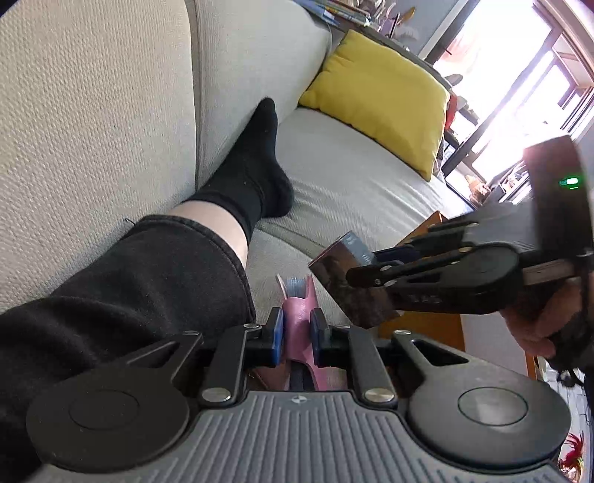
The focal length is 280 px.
Which object has the greater depth, the yellow cushion at (382,97) or the spot at pixel (339,257)?
the yellow cushion at (382,97)
How far is the pale sofa at (92,111) from me, looking through this camera in centimeters?
11.4 cm
At what distance from the camera does the orange worktop at (426,327) appear in centimeters?
23.0 cm
